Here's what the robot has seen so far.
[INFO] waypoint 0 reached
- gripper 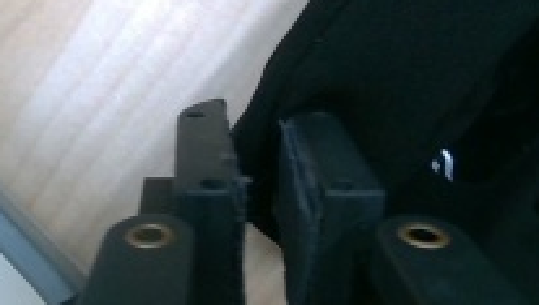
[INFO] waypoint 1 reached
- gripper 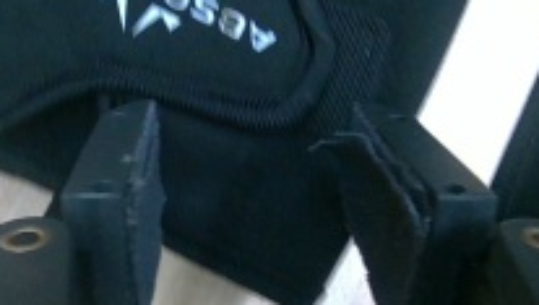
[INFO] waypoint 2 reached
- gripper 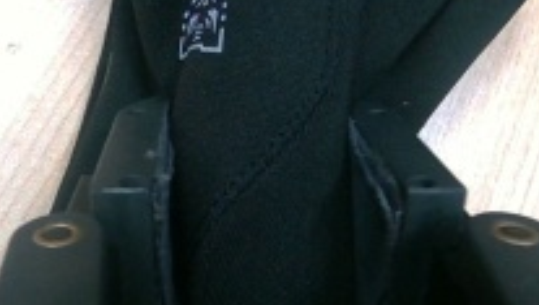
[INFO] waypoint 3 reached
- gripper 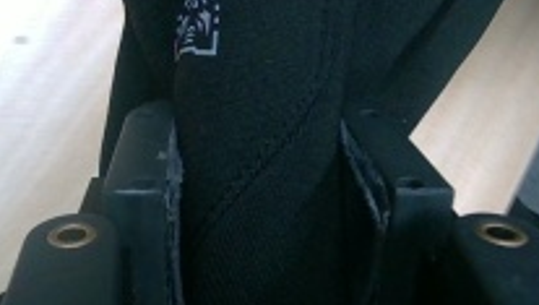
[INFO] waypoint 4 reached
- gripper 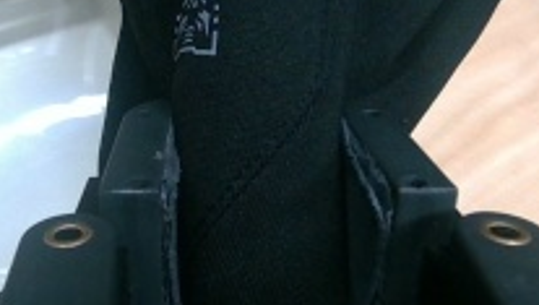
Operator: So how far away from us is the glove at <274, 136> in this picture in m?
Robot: 0.094
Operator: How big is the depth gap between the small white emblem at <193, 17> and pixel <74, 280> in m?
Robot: 0.032
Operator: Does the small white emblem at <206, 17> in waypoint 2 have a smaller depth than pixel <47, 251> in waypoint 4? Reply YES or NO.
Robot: NO
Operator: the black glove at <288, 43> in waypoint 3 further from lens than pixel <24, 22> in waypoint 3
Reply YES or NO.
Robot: NO
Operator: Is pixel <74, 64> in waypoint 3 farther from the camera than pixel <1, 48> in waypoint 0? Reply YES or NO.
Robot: YES
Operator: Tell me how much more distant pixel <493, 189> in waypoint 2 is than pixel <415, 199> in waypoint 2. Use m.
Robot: 0.049
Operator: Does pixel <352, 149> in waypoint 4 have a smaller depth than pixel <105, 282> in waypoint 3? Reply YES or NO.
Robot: NO
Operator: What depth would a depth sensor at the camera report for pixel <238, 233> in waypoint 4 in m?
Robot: 0.094
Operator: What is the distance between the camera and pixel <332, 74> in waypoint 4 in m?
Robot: 0.098
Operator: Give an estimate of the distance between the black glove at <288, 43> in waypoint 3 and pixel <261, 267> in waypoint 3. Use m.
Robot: 0.038
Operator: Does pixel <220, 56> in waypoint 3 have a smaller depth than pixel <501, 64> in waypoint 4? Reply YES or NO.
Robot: YES
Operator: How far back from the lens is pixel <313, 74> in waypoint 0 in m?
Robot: 0.110
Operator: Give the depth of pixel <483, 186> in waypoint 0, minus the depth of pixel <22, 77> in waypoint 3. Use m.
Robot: -0.062
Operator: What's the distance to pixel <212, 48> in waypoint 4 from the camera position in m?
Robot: 0.095
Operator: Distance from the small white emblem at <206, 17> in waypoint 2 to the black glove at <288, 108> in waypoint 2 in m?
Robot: 0.020
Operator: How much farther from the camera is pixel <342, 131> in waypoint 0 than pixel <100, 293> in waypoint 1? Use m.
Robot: 0.026
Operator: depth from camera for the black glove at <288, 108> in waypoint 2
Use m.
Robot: 0.088
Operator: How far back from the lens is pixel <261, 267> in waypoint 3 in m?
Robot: 0.095
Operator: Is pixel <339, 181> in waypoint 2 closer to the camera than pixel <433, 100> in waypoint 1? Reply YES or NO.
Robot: YES
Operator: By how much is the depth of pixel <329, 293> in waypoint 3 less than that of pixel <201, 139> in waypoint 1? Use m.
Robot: 0.022
